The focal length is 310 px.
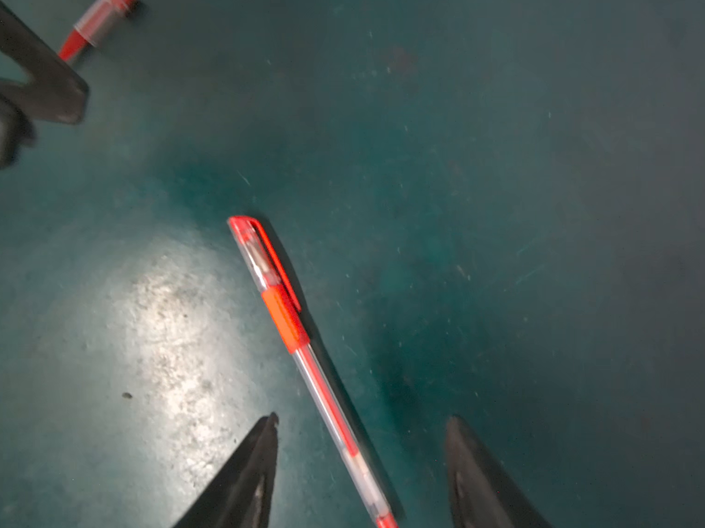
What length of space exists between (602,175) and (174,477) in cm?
25.0

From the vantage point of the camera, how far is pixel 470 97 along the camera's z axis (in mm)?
164

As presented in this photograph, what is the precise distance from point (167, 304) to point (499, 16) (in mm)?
226

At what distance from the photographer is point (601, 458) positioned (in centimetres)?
14.3

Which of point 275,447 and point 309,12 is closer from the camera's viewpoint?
point 275,447

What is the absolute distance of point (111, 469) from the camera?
0.491 feet

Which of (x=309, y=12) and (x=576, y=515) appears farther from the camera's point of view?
(x=309, y=12)

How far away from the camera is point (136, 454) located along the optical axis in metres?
0.150

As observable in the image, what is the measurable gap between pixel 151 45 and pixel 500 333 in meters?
0.235

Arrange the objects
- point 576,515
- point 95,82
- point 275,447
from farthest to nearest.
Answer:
point 95,82
point 576,515
point 275,447

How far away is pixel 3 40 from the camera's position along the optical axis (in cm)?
9.6

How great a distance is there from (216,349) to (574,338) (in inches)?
6.77

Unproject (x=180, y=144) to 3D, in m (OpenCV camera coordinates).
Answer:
(-0.092, -0.060, 0.167)

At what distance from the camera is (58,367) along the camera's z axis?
15.6 centimetres

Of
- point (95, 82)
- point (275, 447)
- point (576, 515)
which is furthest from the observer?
point (95, 82)

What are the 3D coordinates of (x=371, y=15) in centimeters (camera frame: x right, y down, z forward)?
(1.0, -12.9, 17.1)

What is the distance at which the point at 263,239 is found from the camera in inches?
6.14

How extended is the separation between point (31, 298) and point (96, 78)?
0.116 meters

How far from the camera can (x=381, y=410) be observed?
0.148 m

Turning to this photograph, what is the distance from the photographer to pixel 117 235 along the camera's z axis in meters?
0.162

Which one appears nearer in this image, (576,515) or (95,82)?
(576,515)

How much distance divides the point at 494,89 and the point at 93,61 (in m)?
0.221

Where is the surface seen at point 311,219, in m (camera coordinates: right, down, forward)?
(-0.021, -0.021, 0.159)
